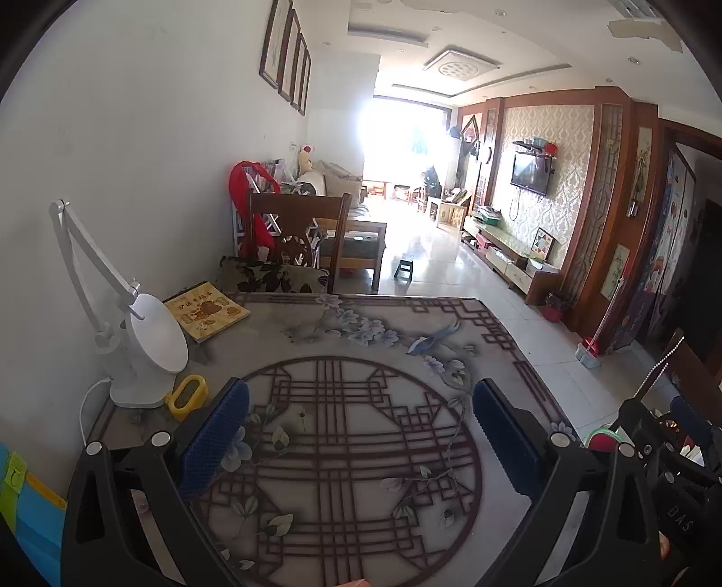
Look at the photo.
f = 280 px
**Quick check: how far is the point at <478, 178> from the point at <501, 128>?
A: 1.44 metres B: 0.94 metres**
B: 0.94 metres

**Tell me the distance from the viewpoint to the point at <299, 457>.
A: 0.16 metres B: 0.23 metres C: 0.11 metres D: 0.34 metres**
D: 0.34 metres

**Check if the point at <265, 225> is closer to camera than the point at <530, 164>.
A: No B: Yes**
B: Yes

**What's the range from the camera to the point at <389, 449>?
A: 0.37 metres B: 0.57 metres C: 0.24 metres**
A: 0.37 metres

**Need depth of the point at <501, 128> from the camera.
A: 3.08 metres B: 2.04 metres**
A: 3.08 metres

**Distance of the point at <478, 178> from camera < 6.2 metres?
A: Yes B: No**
A: Yes

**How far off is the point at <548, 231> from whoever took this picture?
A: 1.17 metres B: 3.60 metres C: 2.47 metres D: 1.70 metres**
C: 2.47 metres

